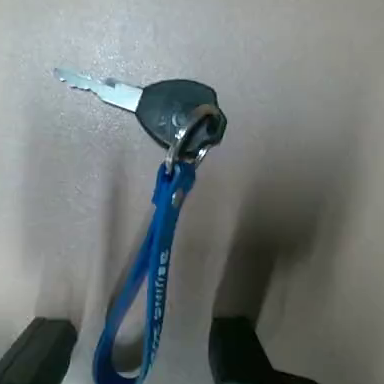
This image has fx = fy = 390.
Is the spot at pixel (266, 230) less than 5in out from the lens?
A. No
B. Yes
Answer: A
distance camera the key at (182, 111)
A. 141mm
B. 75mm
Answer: A
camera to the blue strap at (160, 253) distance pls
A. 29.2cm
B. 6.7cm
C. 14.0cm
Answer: C
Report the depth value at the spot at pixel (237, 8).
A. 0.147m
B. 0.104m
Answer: A
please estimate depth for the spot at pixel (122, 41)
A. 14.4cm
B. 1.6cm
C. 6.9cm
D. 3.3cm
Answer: A
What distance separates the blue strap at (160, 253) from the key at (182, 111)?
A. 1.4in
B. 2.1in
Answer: B
